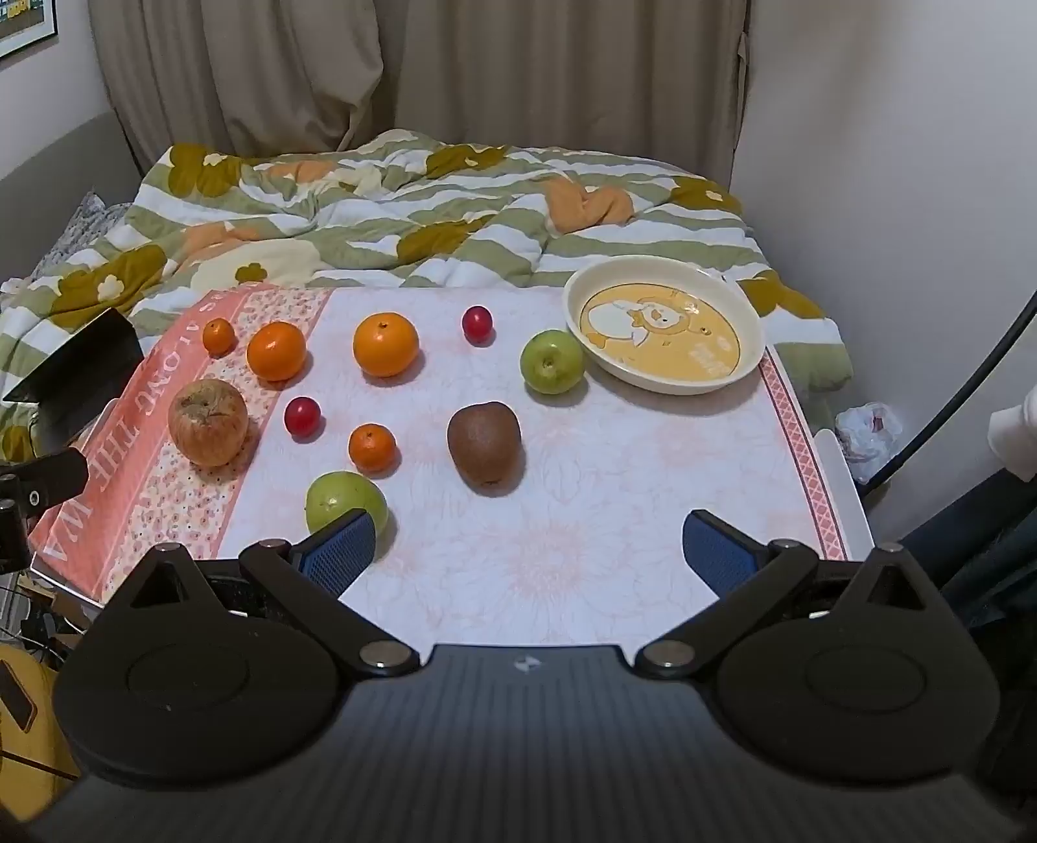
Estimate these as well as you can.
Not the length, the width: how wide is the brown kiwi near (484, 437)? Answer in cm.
5.2 cm
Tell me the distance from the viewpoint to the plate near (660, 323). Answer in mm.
474 mm
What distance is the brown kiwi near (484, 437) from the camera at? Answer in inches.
13.2 in
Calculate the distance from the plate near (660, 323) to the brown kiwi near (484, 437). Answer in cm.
24.0 cm
